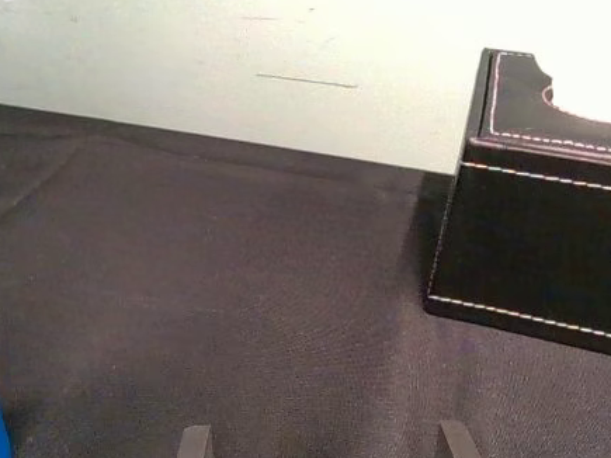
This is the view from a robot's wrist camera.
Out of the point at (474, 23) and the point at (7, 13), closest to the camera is the point at (474, 23).
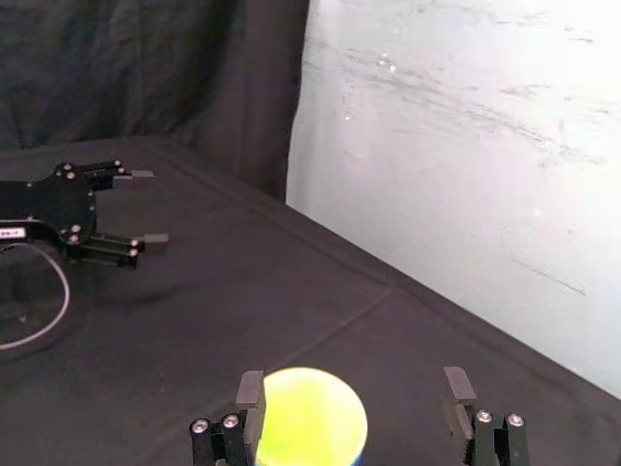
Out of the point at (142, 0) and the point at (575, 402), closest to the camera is the point at (575, 402).
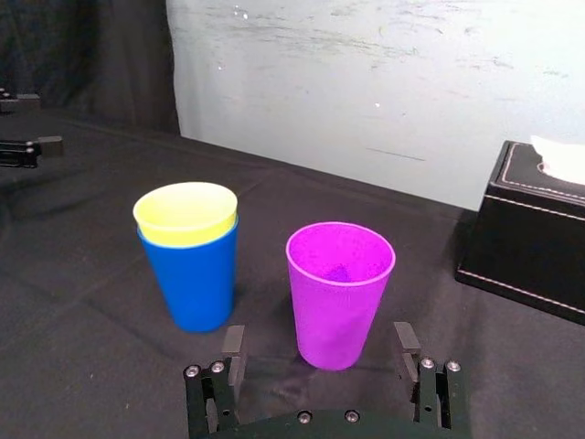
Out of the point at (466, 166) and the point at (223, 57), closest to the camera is the point at (466, 166).
